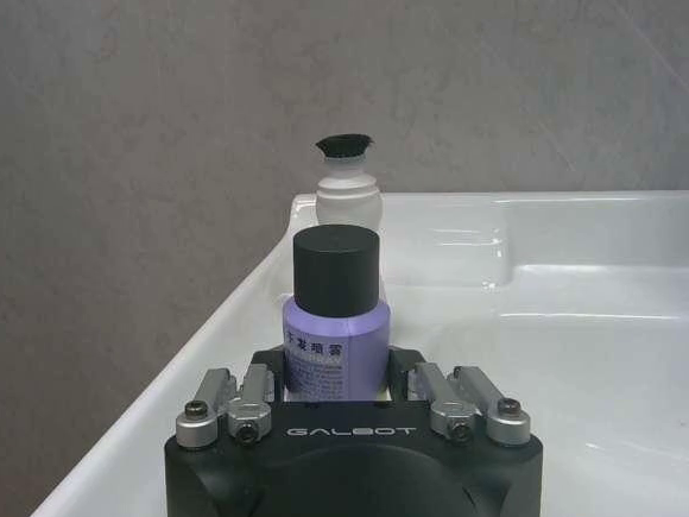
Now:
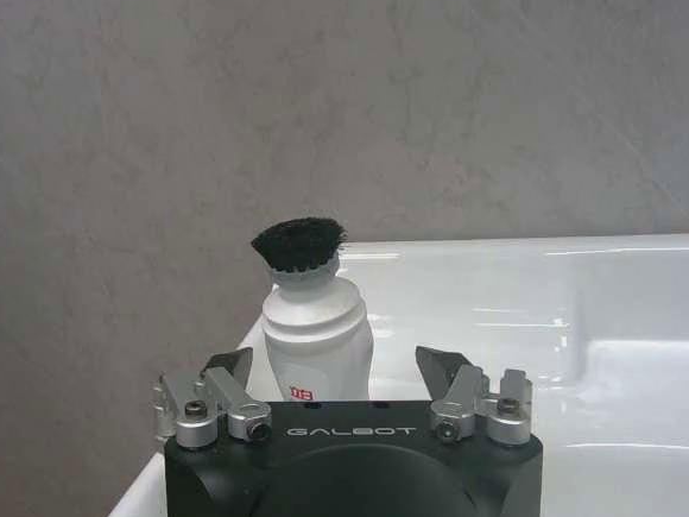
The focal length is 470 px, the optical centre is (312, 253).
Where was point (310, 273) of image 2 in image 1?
[352, 159]
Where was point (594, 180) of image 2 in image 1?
[522, 152]
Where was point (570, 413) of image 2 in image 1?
[500, 302]
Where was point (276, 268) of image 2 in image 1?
[332, 156]
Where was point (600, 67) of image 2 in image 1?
[527, 73]
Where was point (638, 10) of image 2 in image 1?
[550, 37]
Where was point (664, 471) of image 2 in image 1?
[555, 328]
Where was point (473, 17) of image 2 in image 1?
[444, 33]
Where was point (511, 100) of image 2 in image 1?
[468, 92]
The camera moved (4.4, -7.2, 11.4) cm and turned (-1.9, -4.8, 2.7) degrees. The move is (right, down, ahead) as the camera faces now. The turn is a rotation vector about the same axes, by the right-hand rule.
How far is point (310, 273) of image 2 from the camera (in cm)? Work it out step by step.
Same point in image 1: (352, 159)
Lens distortion: small
With the camera's turn undone = (352, 159) rotated by (1.9, 4.8, -2.7) degrees = (388, 139)
Disparity in y = 139 - 273 = -134 px
Pixels from centre = 139 - 253 = -114 px
Depth = (focal length * move down - pixels from centre * move ahead) / disparity = (470 * (-7.2) - (-114) * 11.4) / (-134) = (-3384 - (-1299.6)) / (-134) = -2084.4 / (-134) = 15.6 cm
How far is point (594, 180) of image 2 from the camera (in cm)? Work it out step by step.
Same point in image 1: (522, 152)
Lens distortion: small
With the camera's turn undone = (522, 152) rotated by (1.9, 4.8, -2.7) degrees = (567, 120)
Disparity in y = 120 - 180 = -60 px
Pixels from centre = 120 - 253 = -133 px
Depth = (focal length * move down - pixels from centre * move ahead) / disparity = (470 * (-7.2) - (-133) * 11.4) / (-60) = (-3384 - (-1516.2)) / (-60) = -1867.8 / (-60) = 31.1 cm
